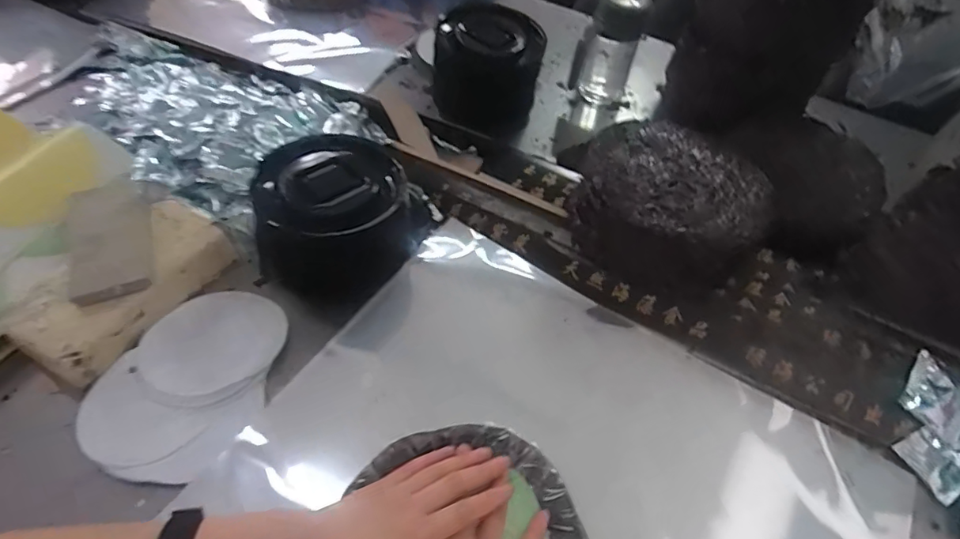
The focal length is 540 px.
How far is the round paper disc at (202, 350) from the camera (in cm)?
54.9
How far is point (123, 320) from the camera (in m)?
0.53
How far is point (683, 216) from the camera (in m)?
0.59
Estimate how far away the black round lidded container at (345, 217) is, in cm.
60.2
